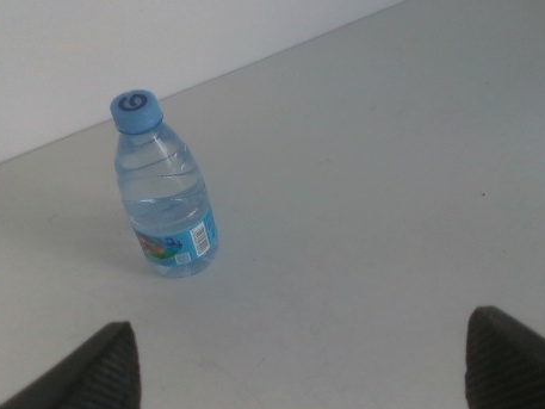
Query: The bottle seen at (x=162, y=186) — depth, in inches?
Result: Approximately 15.7 inches.
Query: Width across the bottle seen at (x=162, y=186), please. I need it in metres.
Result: It's about 0.060 metres across.
